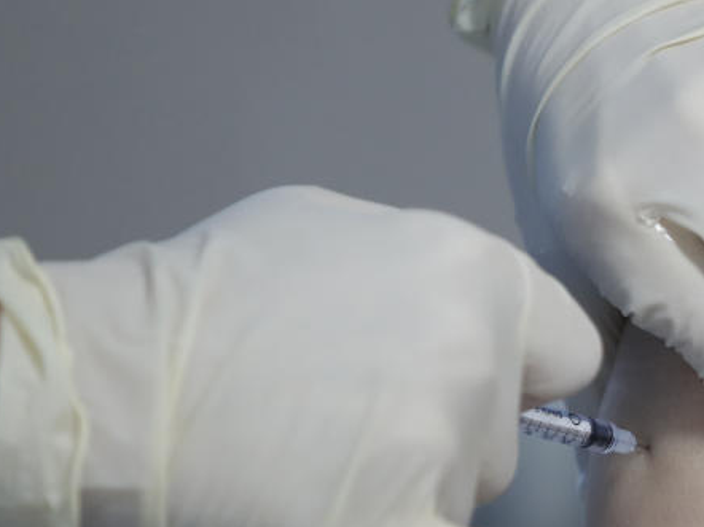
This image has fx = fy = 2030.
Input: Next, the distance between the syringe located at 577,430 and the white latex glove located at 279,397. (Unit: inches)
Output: 3.7 inches.
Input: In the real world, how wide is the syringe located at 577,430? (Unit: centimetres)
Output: 0.8 centimetres.
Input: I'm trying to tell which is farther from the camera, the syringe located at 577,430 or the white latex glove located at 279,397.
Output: The syringe.
